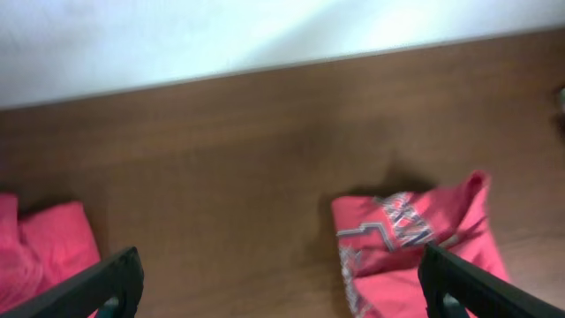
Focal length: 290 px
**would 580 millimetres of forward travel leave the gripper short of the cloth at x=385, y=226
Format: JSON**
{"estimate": false}

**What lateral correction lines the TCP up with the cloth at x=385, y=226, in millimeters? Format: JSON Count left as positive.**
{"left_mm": -141}

